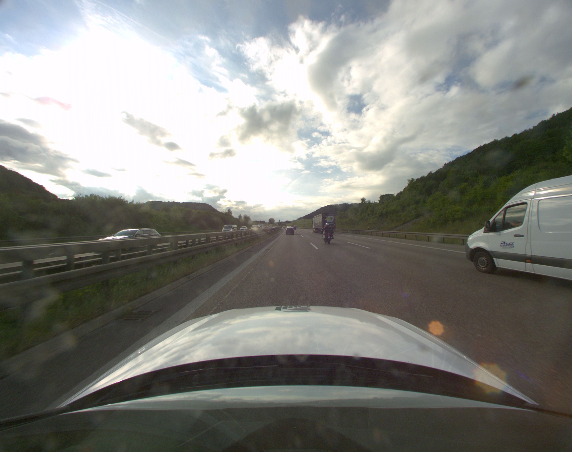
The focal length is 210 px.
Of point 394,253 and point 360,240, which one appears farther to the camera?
point 360,240

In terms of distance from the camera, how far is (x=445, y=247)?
13.6 meters

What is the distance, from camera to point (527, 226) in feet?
17.7

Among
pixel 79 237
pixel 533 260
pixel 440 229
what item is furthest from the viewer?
pixel 440 229

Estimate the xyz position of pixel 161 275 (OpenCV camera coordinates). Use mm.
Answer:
(-3603, 1406, 5982)

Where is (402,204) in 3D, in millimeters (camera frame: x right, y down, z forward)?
(24828, -4352, 47093)

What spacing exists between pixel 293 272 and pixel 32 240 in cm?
2326

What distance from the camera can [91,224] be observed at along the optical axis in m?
27.0

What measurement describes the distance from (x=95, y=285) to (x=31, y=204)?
2806 centimetres

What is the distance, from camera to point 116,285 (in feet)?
16.1

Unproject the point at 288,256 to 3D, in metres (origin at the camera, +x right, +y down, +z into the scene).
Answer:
(-0.05, 1.61, 11.13)

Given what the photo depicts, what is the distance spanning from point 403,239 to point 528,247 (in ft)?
56.4

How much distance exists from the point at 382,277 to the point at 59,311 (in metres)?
6.77

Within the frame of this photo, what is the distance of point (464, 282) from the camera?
5467 mm

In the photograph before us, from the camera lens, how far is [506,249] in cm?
602

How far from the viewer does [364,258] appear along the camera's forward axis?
988cm

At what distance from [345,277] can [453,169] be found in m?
43.1

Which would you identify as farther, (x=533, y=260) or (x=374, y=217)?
(x=374, y=217)

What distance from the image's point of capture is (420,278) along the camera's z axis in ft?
19.5

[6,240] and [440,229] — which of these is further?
[440,229]

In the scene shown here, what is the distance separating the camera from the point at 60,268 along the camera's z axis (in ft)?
15.6

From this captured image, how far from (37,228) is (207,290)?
28.8 meters

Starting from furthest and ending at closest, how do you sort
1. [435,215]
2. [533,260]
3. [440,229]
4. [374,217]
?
[374,217], [435,215], [440,229], [533,260]
